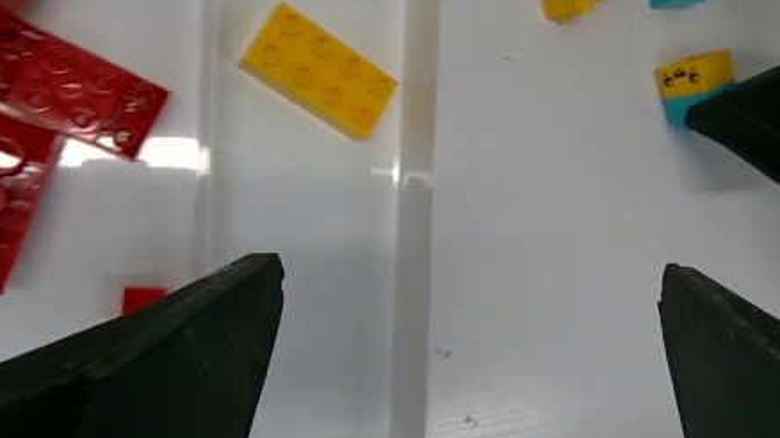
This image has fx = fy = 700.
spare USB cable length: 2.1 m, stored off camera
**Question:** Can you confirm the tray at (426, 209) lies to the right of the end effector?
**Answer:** No

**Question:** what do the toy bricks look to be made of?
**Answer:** They look like shiny molded plastic.

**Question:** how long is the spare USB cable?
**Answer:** The spare USB cable is 2.1 m long.

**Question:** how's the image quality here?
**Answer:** Slightly soft, with some glare

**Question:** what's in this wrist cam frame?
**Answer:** Dark gripper fingers over a white surface with raised dividers, with red and yellow toy bricks on the left and a small yellow and teal block with a face on the right.

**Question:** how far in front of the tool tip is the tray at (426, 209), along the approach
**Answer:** 125 millimetres

